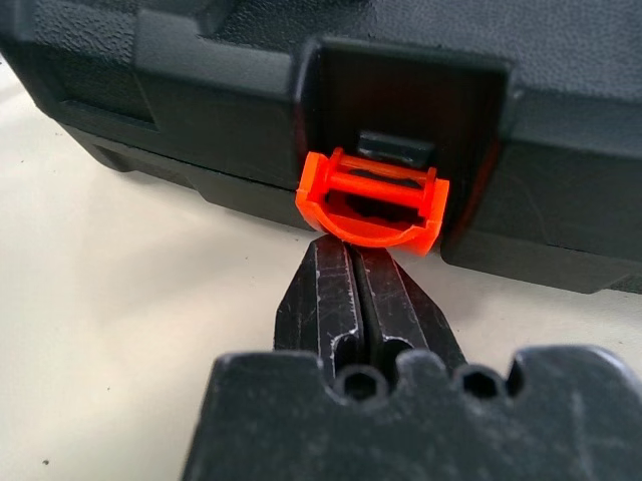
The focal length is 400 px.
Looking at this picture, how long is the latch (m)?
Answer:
Probably 0.027 m.
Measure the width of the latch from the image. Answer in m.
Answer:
0.017 m, roughly.
